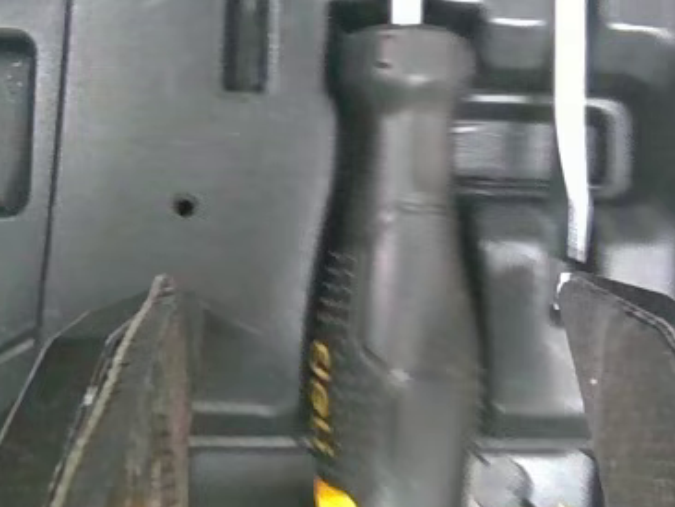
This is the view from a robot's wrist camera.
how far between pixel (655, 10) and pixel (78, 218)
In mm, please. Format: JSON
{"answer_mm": 95}

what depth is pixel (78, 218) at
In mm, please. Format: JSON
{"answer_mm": 107}

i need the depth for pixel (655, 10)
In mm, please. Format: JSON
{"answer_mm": 114}

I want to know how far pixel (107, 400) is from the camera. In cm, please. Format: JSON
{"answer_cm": 6.8}

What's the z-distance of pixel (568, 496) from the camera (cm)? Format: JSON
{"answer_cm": 12.3}

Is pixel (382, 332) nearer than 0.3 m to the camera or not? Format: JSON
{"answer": true}

